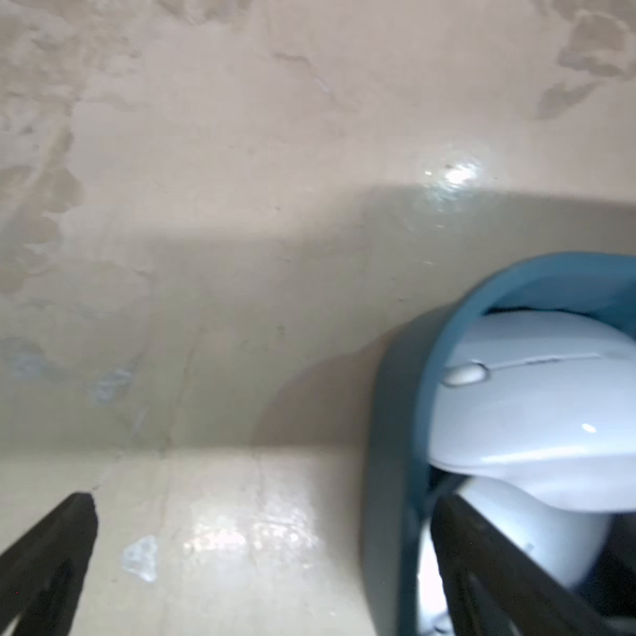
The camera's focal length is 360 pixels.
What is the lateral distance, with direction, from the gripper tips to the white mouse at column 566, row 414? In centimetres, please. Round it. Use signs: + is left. -9
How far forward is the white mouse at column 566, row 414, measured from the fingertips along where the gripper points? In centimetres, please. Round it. 2
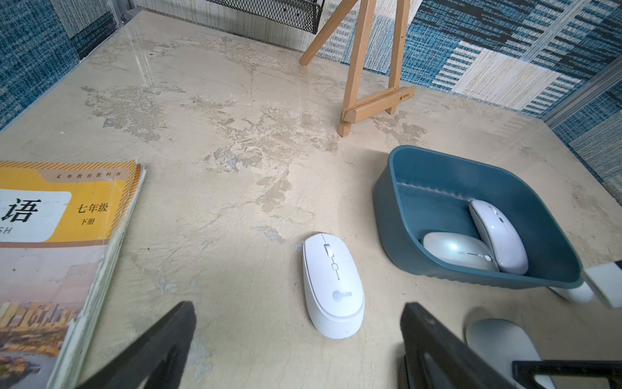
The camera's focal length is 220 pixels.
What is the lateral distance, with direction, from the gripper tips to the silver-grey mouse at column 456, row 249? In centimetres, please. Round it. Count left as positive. -20
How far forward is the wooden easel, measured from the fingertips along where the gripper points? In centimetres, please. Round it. 29
